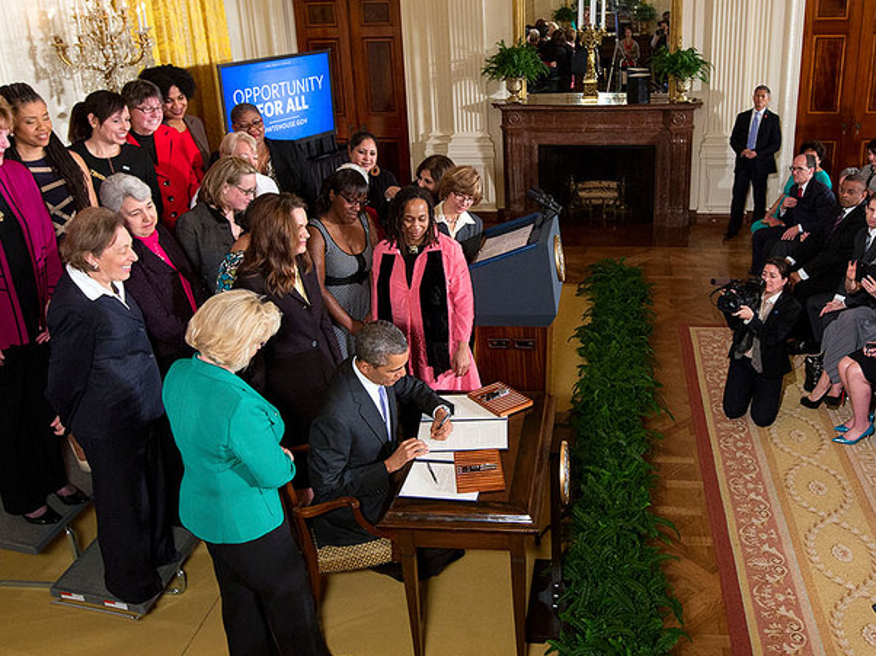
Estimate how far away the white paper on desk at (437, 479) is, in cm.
292.4
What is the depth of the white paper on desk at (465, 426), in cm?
316.4
